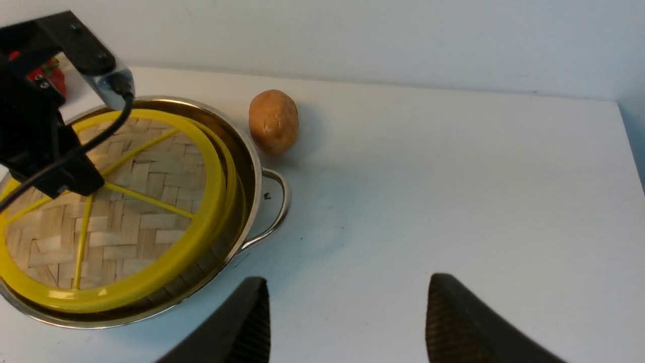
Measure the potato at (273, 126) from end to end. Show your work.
True span ~ 8.2 cm
Opposite edges: (273, 89), (273, 155)
Span in the image = 155 - 89 = 66 px
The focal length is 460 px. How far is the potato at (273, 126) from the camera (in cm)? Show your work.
Distance from the camera = focal length * true span / span in the image = 460 * 8.2 / 66 = 57.2 cm
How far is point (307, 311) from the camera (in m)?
0.47
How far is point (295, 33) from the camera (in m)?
0.60
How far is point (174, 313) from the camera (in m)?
0.48
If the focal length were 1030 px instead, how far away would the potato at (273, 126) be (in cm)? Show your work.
Distance from the camera = focal length * true span / span in the image = 1030 * 8.2 / 66 = 128.0 cm
